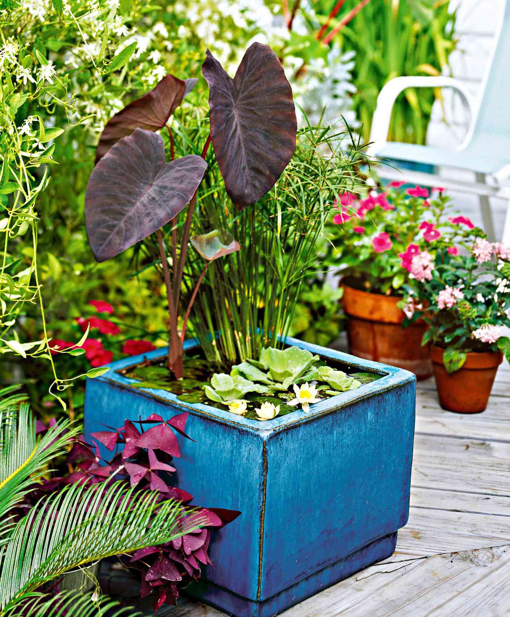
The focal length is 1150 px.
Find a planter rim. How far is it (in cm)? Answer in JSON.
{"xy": [277, 422], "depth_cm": 175.7}
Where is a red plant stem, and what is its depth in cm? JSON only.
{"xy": [185, 237], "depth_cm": 194.2}
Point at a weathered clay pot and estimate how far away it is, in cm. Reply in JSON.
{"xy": [384, 332], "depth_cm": 271.2}
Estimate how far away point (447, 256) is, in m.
2.567
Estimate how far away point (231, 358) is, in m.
2.094
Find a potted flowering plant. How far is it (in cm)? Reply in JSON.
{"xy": [381, 270], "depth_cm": 270.5}
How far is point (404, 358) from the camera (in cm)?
272.7
